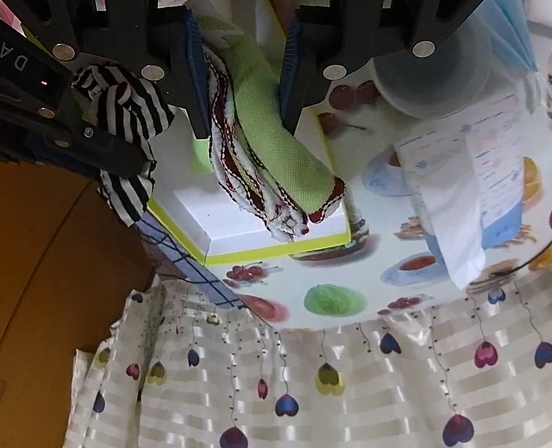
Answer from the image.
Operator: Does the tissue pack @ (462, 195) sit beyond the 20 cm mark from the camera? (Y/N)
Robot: N
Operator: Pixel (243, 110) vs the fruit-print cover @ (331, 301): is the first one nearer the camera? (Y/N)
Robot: Y
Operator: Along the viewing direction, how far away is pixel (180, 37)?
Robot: 6.3 cm
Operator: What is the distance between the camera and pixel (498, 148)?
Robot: 13.1 cm
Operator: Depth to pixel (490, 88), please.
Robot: 11.9 cm
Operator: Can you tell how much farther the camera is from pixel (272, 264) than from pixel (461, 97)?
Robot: 22.5 cm
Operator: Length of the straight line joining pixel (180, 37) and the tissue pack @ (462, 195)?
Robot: 15.6 cm
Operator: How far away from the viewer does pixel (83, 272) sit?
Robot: 77.5 cm
